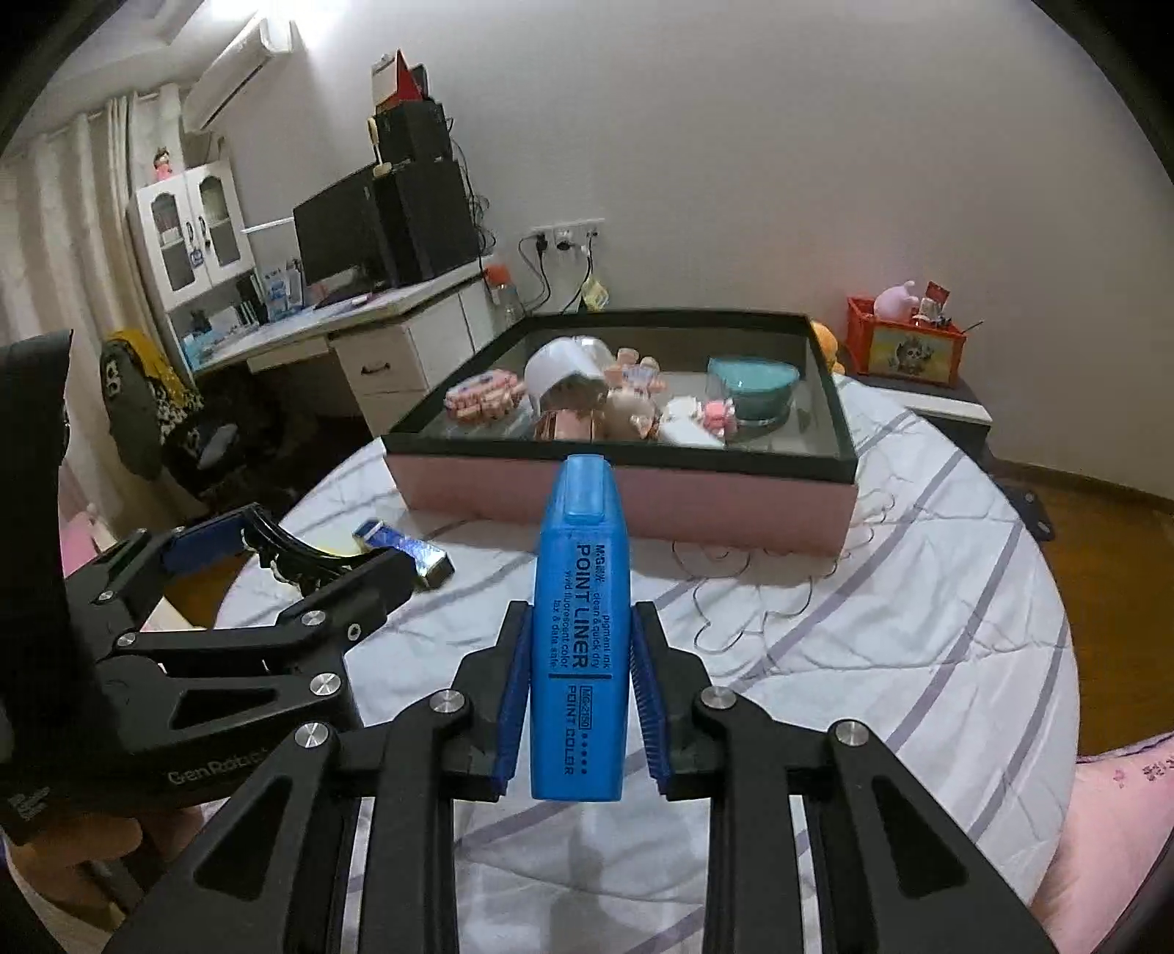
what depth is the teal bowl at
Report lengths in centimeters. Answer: Depth: 28.7 cm.
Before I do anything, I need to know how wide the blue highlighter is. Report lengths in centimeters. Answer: That'd be about 2.4 cm.
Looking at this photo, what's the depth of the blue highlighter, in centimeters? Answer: Its depth is about 11.4 cm.
